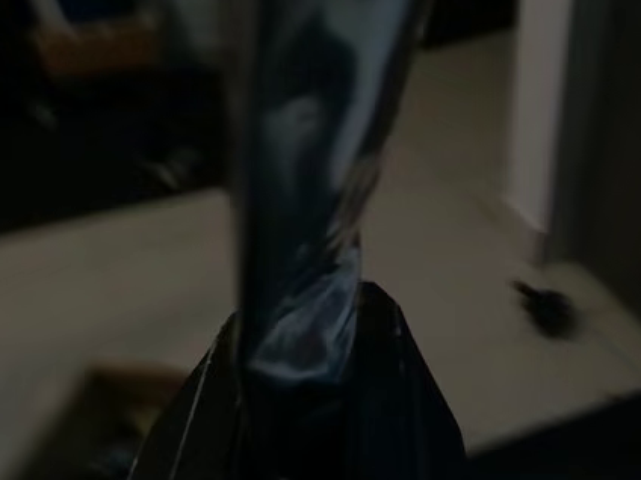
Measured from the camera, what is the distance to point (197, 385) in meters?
0.077

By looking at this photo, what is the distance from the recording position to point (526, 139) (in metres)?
1.001

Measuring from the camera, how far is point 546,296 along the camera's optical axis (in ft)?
3.011

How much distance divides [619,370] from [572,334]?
91 mm

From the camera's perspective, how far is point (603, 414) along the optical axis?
0.744 m

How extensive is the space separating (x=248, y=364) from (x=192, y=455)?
0.47 inches

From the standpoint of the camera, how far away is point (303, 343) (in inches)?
2.61

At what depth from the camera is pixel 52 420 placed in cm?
71.8

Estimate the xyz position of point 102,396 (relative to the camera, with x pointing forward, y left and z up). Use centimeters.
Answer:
(78.4, 26.9, -19.4)

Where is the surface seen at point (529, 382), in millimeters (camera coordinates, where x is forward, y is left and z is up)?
(853, -303, -206)

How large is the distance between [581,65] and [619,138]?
121 millimetres

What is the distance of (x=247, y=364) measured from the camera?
0.067 meters

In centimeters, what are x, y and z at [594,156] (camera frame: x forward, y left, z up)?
(90.8, -43.1, 13.2)

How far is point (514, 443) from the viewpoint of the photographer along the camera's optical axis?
2.417 ft

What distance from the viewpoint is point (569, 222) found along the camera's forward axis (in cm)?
101.5
